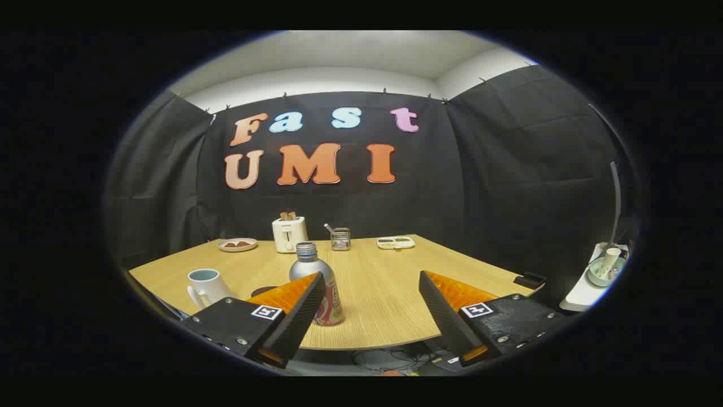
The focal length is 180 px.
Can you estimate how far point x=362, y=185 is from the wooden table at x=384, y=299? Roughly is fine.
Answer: 73 cm
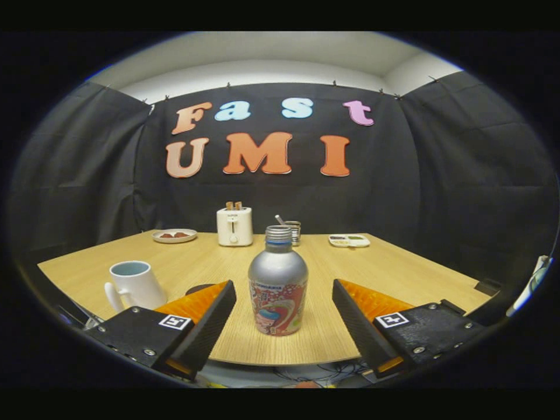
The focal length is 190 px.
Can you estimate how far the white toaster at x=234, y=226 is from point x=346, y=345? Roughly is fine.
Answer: 64 cm
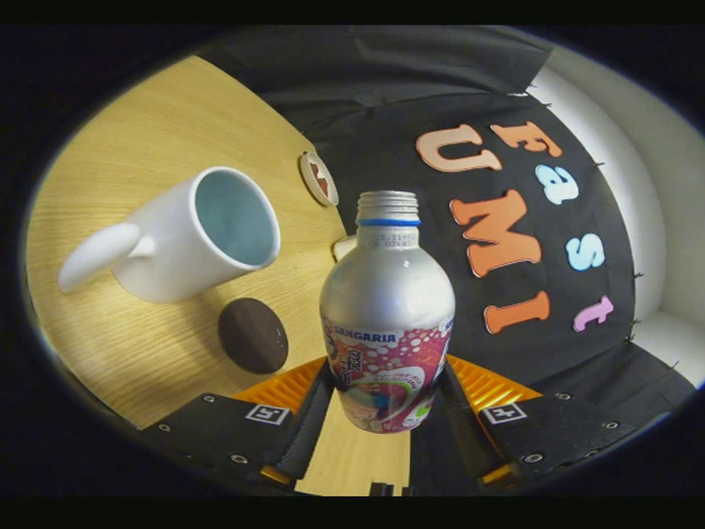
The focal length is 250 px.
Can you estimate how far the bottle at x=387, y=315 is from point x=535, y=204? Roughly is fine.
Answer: 95 cm
